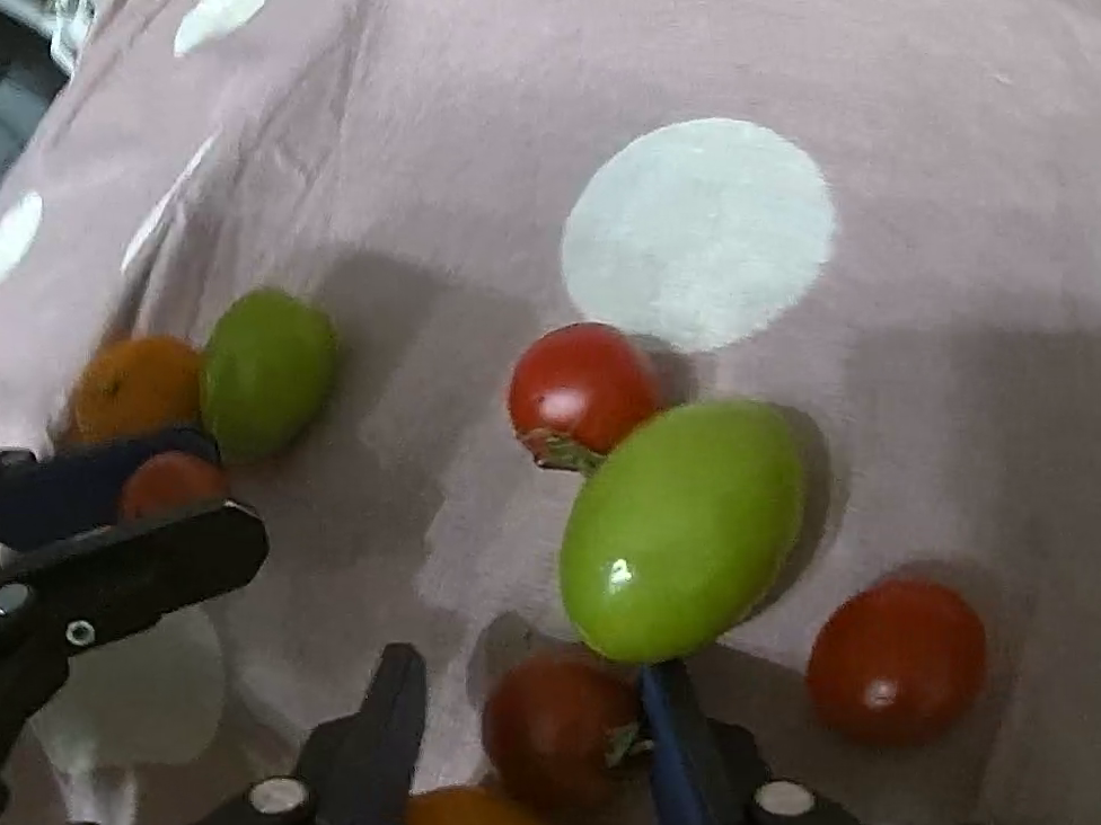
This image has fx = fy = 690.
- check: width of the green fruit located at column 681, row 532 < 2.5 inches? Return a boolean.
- true
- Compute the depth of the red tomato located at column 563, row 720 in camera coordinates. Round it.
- 11 centimeters
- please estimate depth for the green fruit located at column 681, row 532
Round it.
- 10 centimeters
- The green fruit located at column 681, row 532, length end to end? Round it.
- 5 centimeters
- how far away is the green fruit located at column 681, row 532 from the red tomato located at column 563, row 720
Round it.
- 4 centimeters
